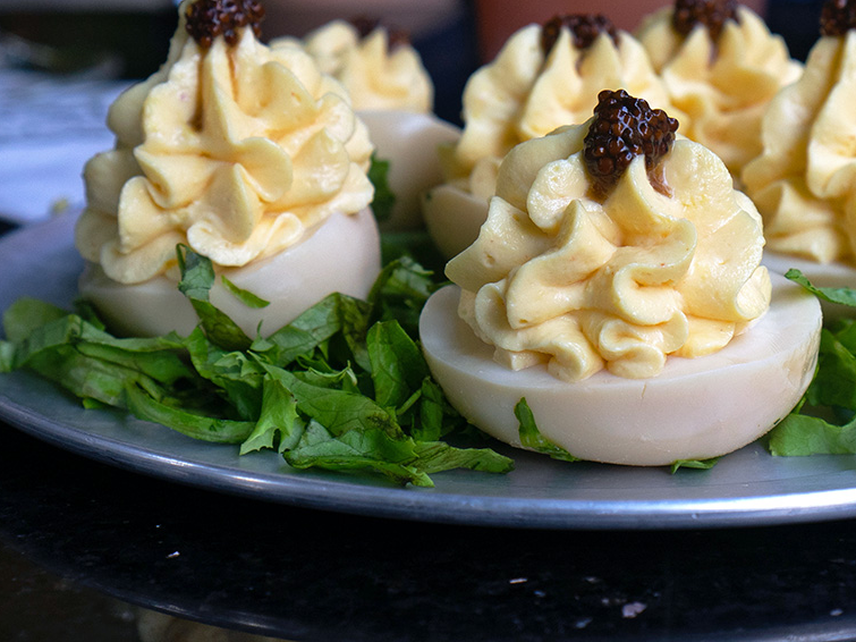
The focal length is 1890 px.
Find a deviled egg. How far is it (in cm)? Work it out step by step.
Position in the image: (621, 301)
Edges: (477, 235), (807, 385)
Apparent size = sqrt((807 - 477)**2 + (385 - 235)**2) = 362 px
Real size ~ 5.1 cm
Depth = focal length * real size / apparent size = 1890 * 5.1 / 362 = 26.6 cm
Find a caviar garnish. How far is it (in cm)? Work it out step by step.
Position in the image: (626, 141)
Edges: (594, 194), (646, 101)
Apparent size = sqrt((646 - 594)**2 + (194 - 101)**2) = 107 px
Real size ~ 1.5 cm
Depth = focal length * real size / apparent size = 1890 * 1.5 / 107 = 26.5 cm
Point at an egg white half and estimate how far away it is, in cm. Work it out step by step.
Position in the image: (630, 404)
Edges: (445, 390), (807, 385)
Apparent size = sqrt((807 - 445)**2 + (390 - 385)**2) = 362 px
Real size ~ 4.9 cm
Depth = focal length * real size / apparent size = 1890 * 4.9 / 362 = 25.6 cm
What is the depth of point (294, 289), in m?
0.290
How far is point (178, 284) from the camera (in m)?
0.286
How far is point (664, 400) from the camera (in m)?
0.254
